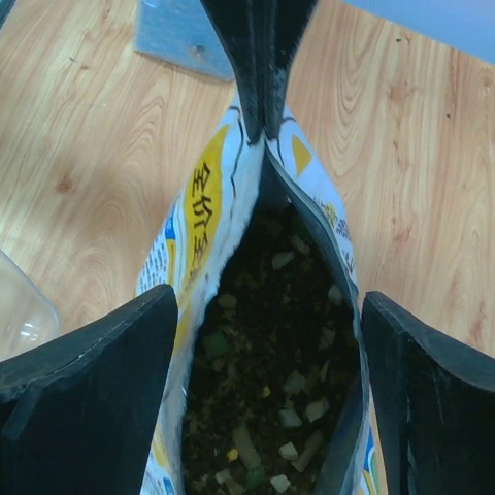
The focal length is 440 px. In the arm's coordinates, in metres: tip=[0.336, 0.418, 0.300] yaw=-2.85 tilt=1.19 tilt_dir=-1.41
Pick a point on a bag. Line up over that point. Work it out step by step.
Bag: pixel (258, 170)
Going straight down, the gripper lands at: (213, 332)
Offset right in the image ≈ -0.001 m
Offset up in the image ≈ 0.052 m
Image right, in the arm's axes = (cos(yaw), sin(yaw)) = (cos(-2.85), sin(-2.85)) = (-0.958, -0.287)
Image up, in the arm's axes = (-sin(yaw), cos(yaw)) = (0.287, -0.958)
Move = offset right · image right + offset up · image up = -0.001 · (-0.958, -0.287) + 0.052 · (0.287, -0.958) = (0.016, -0.050) m
Goal = tip + move = (0.336, 0.418) + (0.016, -0.050) = (0.352, 0.368) m
Distance to move = √(0.016² + (-0.050)²) = 0.052 m
Lined up before moving (within 0.02 m)? 0.052 ≥ 0.02, so no
